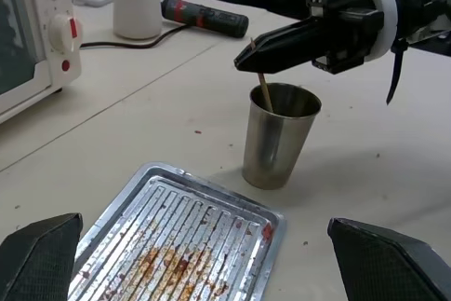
In the robot's view, is the cup narrower than 9 centimeters? Answer yes or no. -> yes
Using the wrist camera's axes, express the position of the wooden skewer at (265,94) relative to the cup at (279,134) as left/right, up/down and forward/back distances. -> left by 0.8 centimeters; up by 3.8 centimeters; forward by 1.6 centimeters
